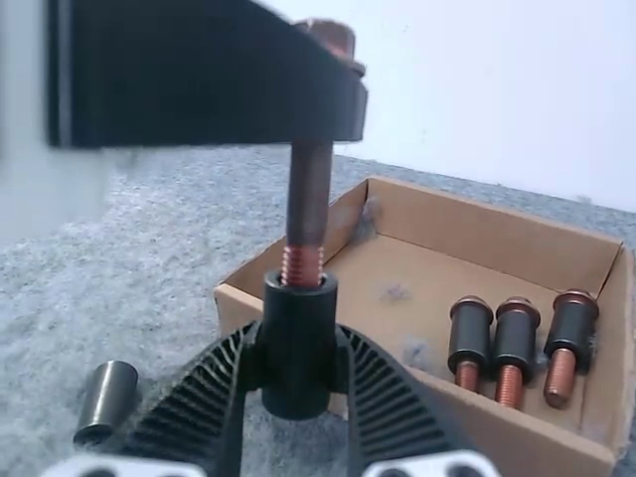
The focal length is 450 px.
From where this photo was taken, how far away is the spot at pixel (x=302, y=363)? Roughly is fine.
Roughly 111 mm
how far is the spot at pixel (x=359, y=380) from the black sleeve located at (x=299, y=339) in real life
Roughly is fine.
Roughly 19 mm
Please report the distance between the lens and the spot at pixel (x=359, y=380). Roughly is fine.
Roughly 98 mm
Judge whether the black sleeve located at (x=299, y=339) lies more than 200 mm away from the camera. (yes/no)
No
Tell me whether the spot at pixel (x=583, y=379) is closer to the camera than the spot at pixel (x=445, y=291). (yes/no)
Yes
